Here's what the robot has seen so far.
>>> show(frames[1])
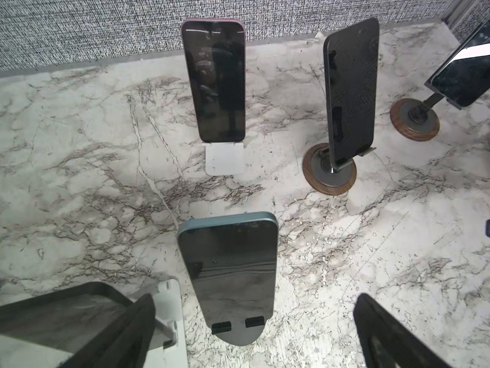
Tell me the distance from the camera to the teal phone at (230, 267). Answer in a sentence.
The range from the camera to the teal phone at (230, 267) is 6.5 in.

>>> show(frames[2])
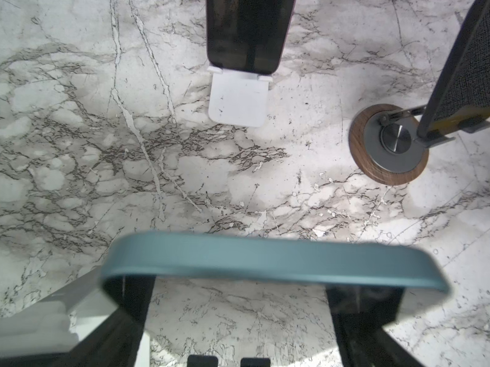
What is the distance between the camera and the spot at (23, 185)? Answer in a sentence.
The z-distance from the camera to the spot at (23, 185) is 8.1 in.

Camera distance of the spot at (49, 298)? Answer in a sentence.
From the lens, the spot at (49, 298) is about 4.7 in away.

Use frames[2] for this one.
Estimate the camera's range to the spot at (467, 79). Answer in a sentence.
The range from the camera to the spot at (467, 79) is 6.0 in.

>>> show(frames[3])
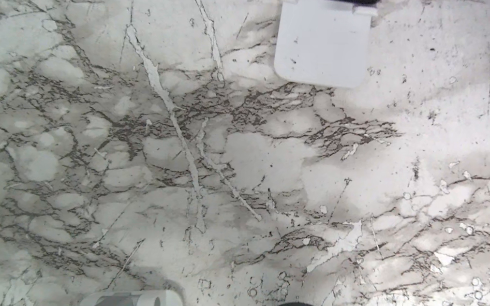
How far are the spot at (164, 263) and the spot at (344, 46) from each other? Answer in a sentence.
Taking depth into account, the spot at (164, 263) and the spot at (344, 46) are 7.5 in apart.

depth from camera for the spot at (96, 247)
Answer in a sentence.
The distance from the camera to the spot at (96, 247) comes out to 9.3 in.

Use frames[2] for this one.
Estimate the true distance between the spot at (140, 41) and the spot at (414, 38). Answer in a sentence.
The 3D distance between the spot at (140, 41) and the spot at (414, 38) comes to 14.1 in.

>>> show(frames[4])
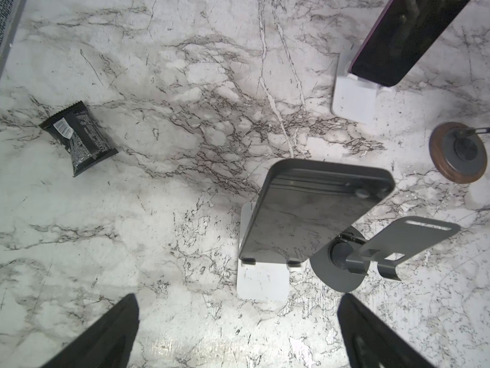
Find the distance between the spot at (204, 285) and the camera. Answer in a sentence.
The picture puts the spot at (204, 285) at a depth of 9.8 in.

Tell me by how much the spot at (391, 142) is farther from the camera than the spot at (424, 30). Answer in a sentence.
From the camera, the spot at (391, 142) is more distant than the spot at (424, 30) by 3.3 in.

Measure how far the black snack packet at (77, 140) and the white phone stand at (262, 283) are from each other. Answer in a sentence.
A string stretched from the black snack packet at (77, 140) to the white phone stand at (262, 283) would measure 10.8 in.

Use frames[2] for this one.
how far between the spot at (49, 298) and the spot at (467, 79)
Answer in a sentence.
The actual distance between the spot at (49, 298) and the spot at (467, 79) is close to 12.2 in.

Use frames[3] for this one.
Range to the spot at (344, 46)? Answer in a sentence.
The estimated depth of the spot at (344, 46) from the camera is 9.2 in.

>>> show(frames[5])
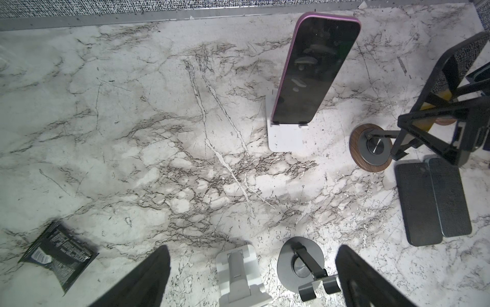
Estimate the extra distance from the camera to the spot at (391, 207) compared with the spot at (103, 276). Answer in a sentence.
The depth offset of the spot at (391, 207) relative to the spot at (103, 276) is 3.1 in.

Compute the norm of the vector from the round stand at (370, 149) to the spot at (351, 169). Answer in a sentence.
The 3D distance between the round stand at (370, 149) and the spot at (351, 169) comes to 2.1 in.

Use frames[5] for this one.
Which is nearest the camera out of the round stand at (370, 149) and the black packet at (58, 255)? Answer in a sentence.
Out of the round stand at (370, 149) and the black packet at (58, 255), closest to the camera is the black packet.

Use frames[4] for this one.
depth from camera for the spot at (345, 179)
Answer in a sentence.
The depth of the spot at (345, 179) is 4.3 in.

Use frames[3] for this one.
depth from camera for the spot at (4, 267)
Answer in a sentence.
The z-distance from the camera to the spot at (4, 267) is 9.6 in.

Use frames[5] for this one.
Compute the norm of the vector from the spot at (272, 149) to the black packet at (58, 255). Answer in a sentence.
A string stretched from the spot at (272, 149) to the black packet at (58, 255) would measure 13.6 in.

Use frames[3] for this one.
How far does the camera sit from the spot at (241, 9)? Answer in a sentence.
The spot at (241, 9) appears at a camera distance of 10.4 in.

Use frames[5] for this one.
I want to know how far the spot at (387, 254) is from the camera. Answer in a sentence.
The spot at (387, 254) sits 12.5 in from the camera.

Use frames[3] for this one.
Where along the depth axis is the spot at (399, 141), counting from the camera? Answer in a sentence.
Judging by eye, the spot at (399, 141) is 8.6 in from the camera.

